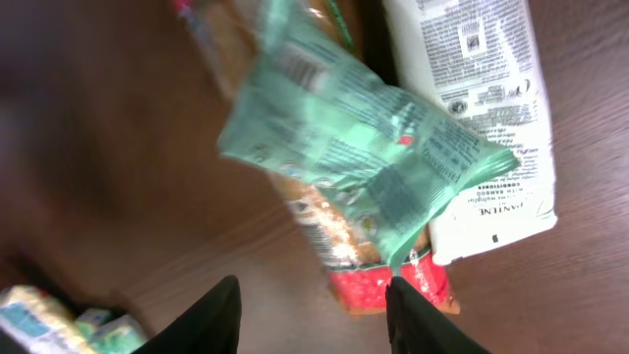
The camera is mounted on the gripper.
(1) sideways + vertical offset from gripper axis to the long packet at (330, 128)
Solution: right by 8 mm, up by 31 mm
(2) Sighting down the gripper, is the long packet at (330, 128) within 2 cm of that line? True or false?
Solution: false
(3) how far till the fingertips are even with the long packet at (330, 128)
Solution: approximately 67 mm
